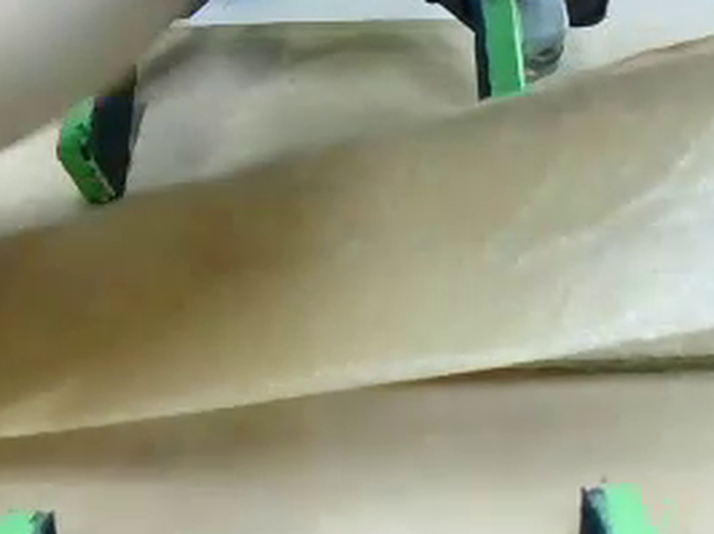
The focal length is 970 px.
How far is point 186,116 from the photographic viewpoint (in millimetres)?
404

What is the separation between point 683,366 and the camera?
29.6 cm

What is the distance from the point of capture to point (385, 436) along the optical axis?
8.77 inches

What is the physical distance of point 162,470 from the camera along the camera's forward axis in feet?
0.749

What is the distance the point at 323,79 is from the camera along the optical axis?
420mm

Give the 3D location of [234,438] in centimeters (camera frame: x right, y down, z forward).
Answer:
(-2.8, 4.0, 22.4)

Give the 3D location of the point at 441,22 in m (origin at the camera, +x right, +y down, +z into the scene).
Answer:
(0.041, -0.115, 0.450)

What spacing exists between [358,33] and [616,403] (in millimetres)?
253

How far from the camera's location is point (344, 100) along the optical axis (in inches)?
16.12

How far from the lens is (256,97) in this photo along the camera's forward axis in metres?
0.411

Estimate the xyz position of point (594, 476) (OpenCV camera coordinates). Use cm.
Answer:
(5.4, 4.7, 21.3)

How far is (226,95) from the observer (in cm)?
41.3

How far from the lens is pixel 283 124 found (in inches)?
15.70

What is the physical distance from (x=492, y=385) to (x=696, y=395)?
87mm
